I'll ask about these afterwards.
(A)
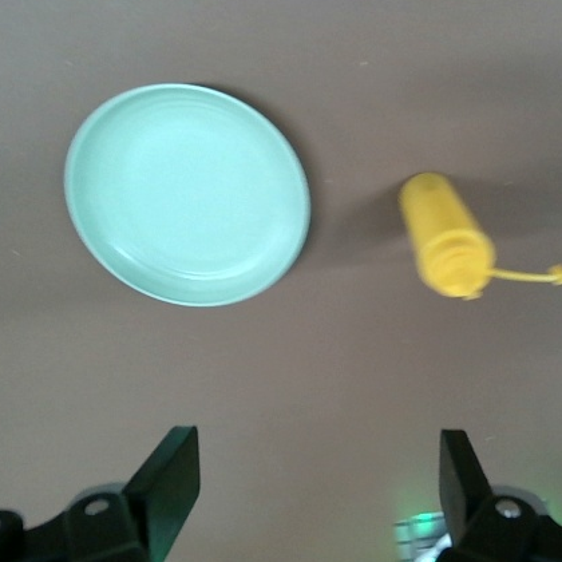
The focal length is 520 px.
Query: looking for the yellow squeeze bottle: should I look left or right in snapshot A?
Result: right
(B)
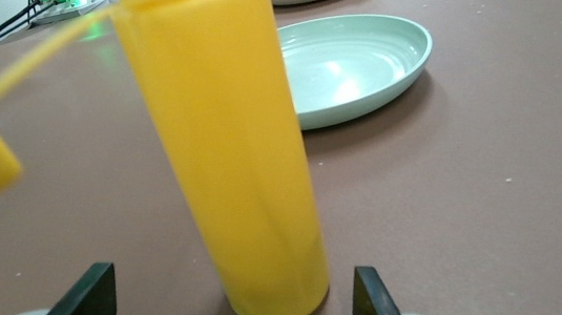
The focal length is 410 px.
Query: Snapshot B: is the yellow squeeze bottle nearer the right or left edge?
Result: left
